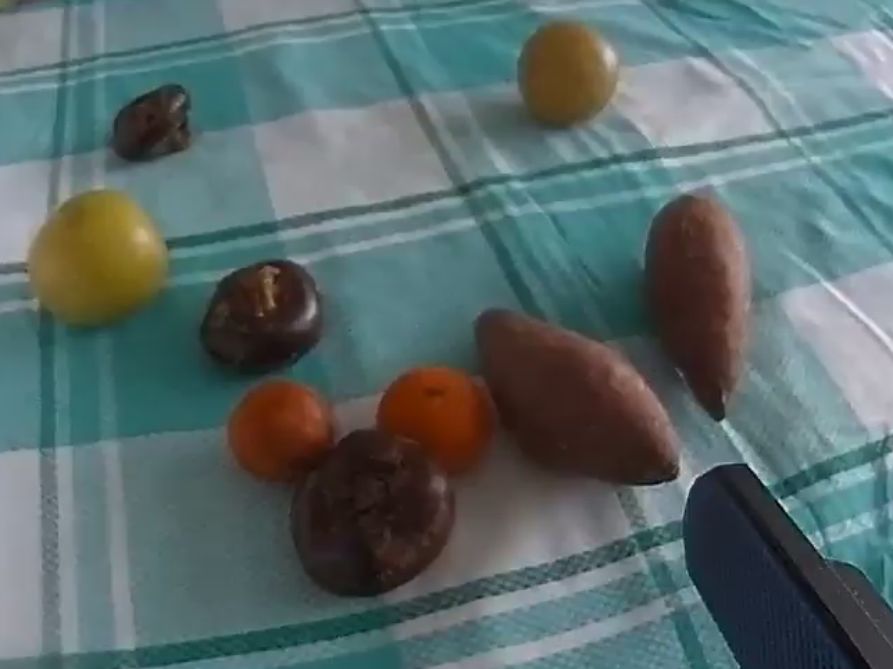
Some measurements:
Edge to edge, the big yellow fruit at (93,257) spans 5 centimeters.
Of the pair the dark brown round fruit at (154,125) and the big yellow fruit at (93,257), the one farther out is the dark brown round fruit.
